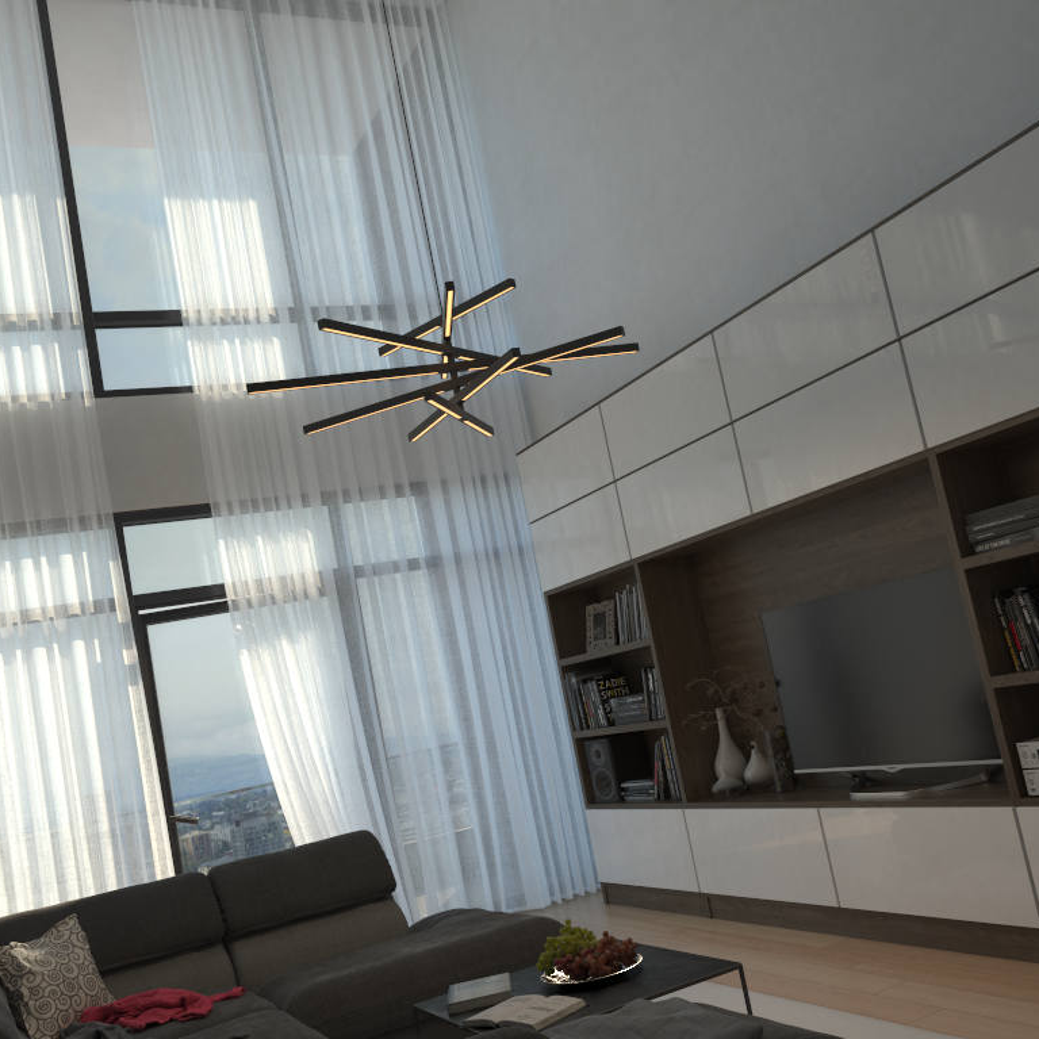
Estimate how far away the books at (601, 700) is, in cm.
632.7
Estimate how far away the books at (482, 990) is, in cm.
341.7
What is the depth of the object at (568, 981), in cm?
340.2
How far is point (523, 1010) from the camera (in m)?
3.11
